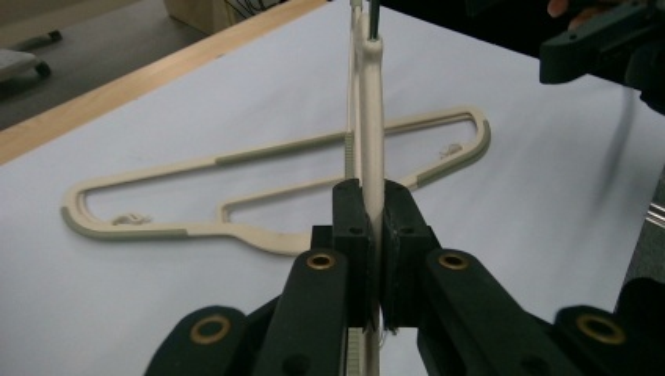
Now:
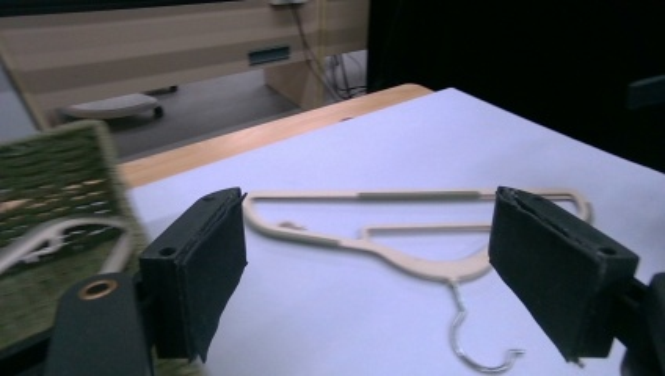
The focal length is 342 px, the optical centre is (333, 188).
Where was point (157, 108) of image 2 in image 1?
[40, 66]
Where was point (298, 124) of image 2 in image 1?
[161, 73]
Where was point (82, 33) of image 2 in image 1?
out of view
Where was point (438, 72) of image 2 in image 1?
out of view
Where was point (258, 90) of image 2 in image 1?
[162, 24]
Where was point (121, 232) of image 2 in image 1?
out of view
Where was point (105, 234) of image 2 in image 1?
out of view
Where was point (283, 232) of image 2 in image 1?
[116, 232]
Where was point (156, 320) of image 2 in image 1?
on the gripper
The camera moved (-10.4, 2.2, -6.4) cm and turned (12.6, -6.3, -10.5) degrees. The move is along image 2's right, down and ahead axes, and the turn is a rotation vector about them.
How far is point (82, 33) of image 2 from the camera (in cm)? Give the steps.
In image 1: out of view, so can't triangulate
Estimated depth ≈ 111.7 cm
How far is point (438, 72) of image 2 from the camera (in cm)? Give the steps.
In image 1: out of view, so can't triangulate
Estimated depth ≈ 130.4 cm
